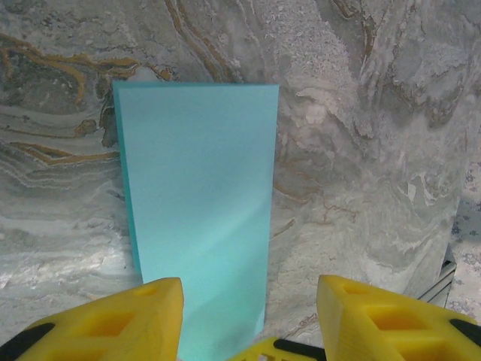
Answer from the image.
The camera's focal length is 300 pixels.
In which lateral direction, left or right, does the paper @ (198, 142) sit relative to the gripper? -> left
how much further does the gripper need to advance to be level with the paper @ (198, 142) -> ~7.9 centimetres
